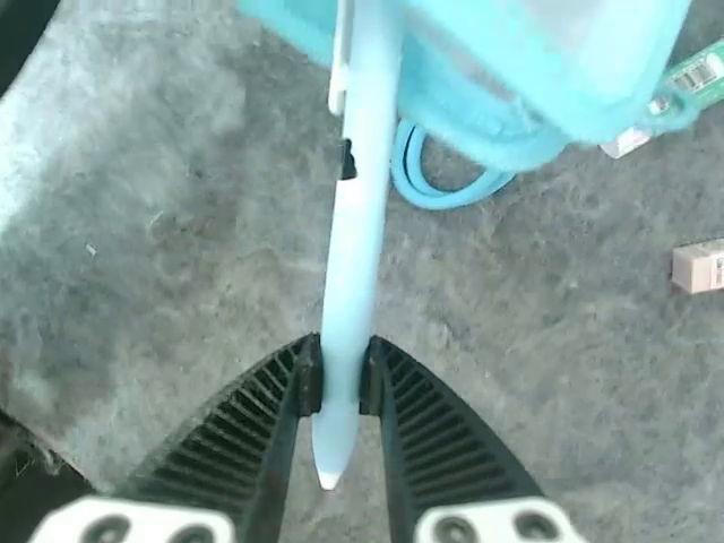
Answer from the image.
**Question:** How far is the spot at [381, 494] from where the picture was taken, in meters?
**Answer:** ~0.266m

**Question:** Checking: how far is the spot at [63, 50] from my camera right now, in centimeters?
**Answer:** ~19.3cm

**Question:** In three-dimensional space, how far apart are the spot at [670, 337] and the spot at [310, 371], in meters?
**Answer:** ~0.193m

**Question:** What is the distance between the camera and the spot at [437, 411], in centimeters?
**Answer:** ~10.6cm

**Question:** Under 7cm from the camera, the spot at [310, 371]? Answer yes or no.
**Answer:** no

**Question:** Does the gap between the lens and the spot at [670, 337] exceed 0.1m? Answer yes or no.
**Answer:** yes

